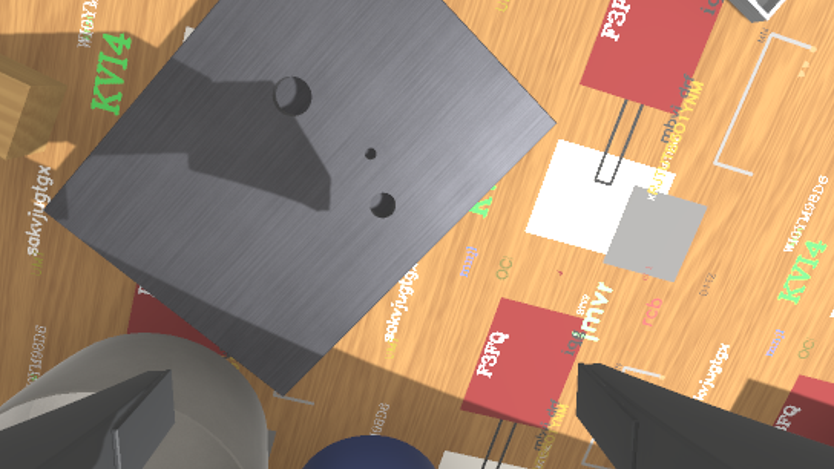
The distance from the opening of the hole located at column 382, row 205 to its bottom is 10 millimeters.
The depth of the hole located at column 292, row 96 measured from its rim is 12 millimeters.
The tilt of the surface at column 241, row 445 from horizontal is 87°.
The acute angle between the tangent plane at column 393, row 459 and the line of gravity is 6°.
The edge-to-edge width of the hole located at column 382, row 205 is 11 millimeters.
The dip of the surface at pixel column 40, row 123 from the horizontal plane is 90°.
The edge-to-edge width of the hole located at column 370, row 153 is 5 millimeters.
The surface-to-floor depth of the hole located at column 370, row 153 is 6 millimeters.
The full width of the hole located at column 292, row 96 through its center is 16 millimeters.
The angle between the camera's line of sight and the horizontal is 73°.
